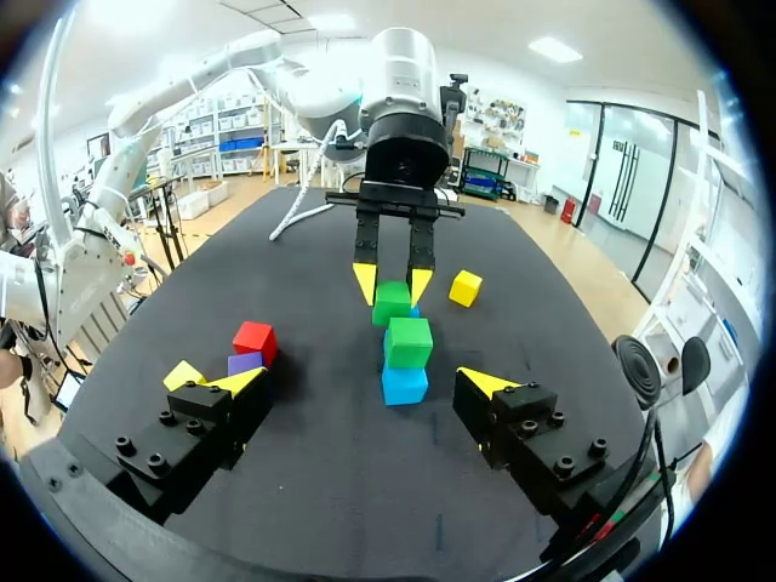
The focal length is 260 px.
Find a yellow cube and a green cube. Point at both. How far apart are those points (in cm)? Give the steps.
Yellow cube: pixel (464, 290), depth ~ 30.2 cm
Green cube: pixel (408, 336), depth ~ 18.4 cm
Difference across the image ~ 9.4 cm
Depth difference = 30.2 - 18.4 = 11.8 cm
Distance = sqrt(difference across the image**2 + depth difference**2) = sqrt(9.4**2 + 11.8**2) = 15.1 cm
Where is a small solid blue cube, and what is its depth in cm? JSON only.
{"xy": [405, 387], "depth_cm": 18.1}
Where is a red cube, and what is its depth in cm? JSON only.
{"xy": [255, 336], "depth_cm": 20.6}
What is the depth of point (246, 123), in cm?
344.0
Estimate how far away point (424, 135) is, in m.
0.16
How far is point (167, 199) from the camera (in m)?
1.07
